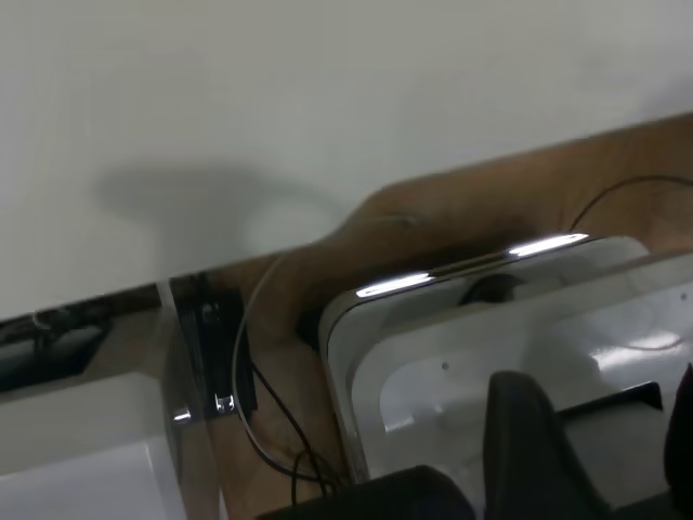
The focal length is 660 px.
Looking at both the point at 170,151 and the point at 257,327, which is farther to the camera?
the point at 257,327

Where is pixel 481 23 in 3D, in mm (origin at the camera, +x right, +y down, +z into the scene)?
(80, -154, 420)

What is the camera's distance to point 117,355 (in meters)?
0.945

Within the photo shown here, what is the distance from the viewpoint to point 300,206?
416mm

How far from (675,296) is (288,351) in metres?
0.843

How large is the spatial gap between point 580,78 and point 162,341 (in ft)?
2.557

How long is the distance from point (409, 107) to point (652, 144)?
4.603 feet

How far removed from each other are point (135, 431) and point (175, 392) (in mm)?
209

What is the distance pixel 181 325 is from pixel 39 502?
0.589 meters

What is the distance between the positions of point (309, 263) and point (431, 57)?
1.051 meters

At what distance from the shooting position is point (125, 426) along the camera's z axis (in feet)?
2.605

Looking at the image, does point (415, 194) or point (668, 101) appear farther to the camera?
point (415, 194)

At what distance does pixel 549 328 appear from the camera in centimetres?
83.1

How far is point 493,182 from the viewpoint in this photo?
1530mm

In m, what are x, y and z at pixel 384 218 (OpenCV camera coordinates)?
(0.069, -0.111, 1.475)

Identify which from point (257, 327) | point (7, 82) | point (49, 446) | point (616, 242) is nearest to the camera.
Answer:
point (7, 82)

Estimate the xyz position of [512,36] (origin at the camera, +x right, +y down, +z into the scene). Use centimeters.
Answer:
(10.1, -14.8, 42.5)

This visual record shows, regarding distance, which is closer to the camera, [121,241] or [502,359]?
[121,241]

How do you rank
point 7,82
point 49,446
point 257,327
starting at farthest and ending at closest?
point 257,327, point 49,446, point 7,82

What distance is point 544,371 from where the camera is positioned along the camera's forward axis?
834 millimetres

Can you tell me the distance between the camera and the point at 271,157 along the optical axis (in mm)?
407

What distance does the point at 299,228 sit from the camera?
0.417 metres

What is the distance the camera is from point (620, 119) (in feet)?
1.472
